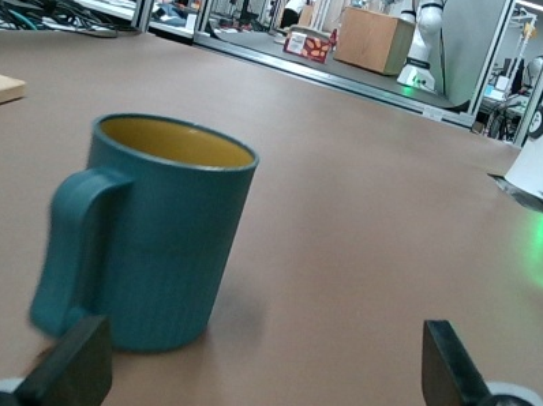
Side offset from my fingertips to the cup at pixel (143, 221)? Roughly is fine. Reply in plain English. 59 millimetres left, roughly.
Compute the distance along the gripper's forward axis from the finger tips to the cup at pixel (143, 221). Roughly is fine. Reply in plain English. About 69 millimetres along the axis.
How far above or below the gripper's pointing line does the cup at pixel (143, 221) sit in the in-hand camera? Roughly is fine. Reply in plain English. About 15 millimetres up.
